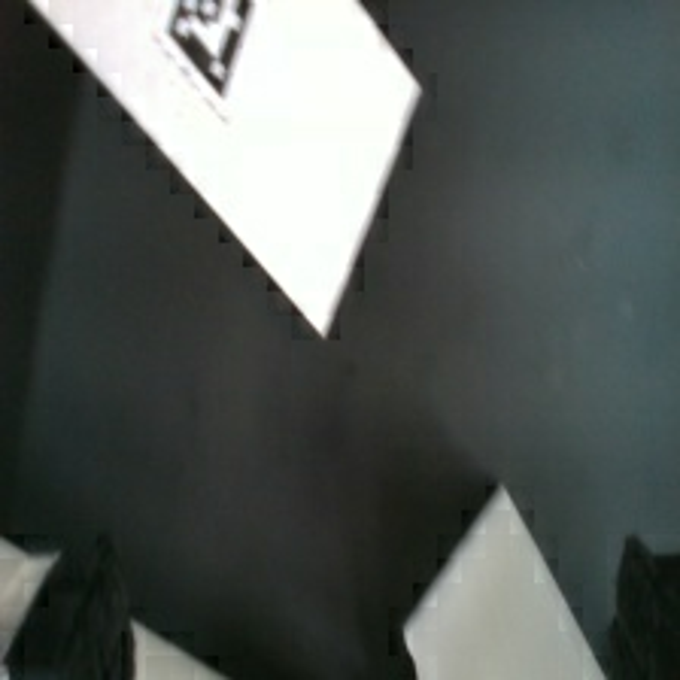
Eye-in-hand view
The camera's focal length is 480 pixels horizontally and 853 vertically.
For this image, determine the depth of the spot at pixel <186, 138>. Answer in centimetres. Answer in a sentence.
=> From where the picture was taken, the spot at pixel <186, 138> is about 15.8 cm away.
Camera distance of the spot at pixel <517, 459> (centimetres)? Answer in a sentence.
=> The spot at pixel <517, 459> is at a depth of 21.7 cm.
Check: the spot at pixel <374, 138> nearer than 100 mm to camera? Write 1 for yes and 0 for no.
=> 0
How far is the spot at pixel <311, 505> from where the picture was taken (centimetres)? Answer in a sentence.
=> From the viewpoint of this photo, the spot at pixel <311, 505> is 21.5 cm away.
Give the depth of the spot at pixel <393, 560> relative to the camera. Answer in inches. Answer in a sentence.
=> In this image, the depth of the spot at pixel <393, 560> is roughly 8.7 in.
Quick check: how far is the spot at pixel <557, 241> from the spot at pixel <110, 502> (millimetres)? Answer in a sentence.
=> Going straight from the spot at pixel <557, 241> to the spot at pixel <110, 502> covers 201 mm.
